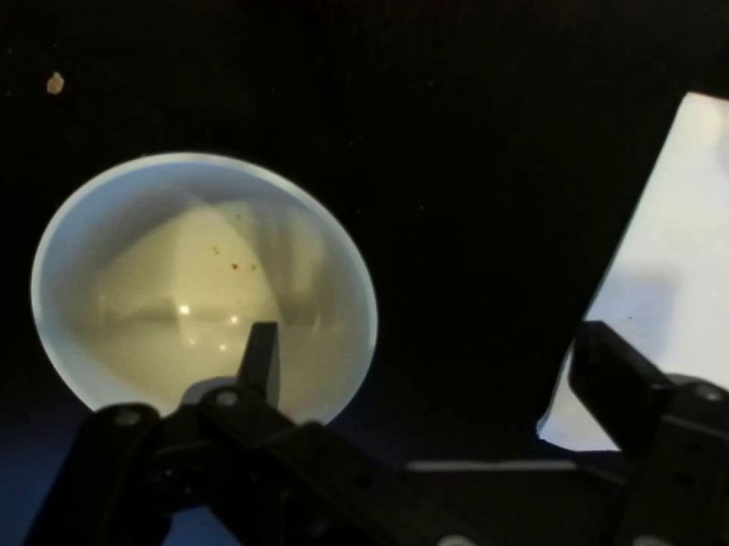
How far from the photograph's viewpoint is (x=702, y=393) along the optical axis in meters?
0.12

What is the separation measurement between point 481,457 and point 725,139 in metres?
0.18

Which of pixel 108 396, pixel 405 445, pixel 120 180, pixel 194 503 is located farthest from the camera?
pixel 405 445

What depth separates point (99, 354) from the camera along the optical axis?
212 mm

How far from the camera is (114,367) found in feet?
0.71

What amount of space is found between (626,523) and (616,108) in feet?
0.61

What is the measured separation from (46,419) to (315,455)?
0.25 meters

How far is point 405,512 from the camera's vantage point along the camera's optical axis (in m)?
0.07

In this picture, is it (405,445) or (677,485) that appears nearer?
(677,485)

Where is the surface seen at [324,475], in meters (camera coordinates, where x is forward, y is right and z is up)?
(0.085, -0.006, -0.031)

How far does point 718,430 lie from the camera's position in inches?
4.00

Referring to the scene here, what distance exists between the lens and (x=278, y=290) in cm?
24.1

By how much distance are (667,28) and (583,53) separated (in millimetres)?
30

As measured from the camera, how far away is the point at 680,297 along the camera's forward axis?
0.839 feet

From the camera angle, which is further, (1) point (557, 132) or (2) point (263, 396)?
(1) point (557, 132)

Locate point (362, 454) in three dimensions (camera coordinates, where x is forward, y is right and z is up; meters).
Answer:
(0.091, 0.000, -0.030)

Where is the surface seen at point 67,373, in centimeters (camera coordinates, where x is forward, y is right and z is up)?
(19.6, -10.9, -3.7)

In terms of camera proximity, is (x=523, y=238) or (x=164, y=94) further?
(x=523, y=238)

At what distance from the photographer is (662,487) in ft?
0.28

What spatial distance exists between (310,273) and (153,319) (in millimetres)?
71

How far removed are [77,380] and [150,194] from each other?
7.4cm

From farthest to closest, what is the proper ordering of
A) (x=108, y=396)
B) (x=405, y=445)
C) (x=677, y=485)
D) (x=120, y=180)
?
(x=405, y=445), (x=108, y=396), (x=120, y=180), (x=677, y=485)

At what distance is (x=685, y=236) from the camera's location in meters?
0.24
